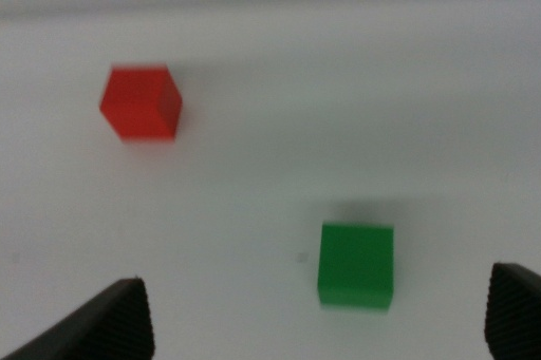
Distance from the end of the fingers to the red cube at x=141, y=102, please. Approximately 31.9 cm
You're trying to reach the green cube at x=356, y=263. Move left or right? Right
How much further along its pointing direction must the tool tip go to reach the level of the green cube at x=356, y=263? Approximately 17.2 cm
